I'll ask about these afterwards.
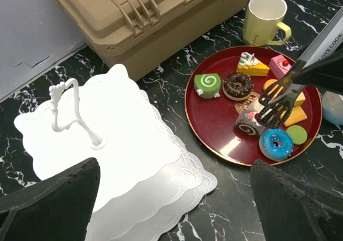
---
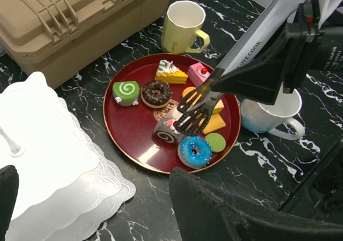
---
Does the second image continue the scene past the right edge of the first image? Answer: yes
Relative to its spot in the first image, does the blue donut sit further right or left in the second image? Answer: left
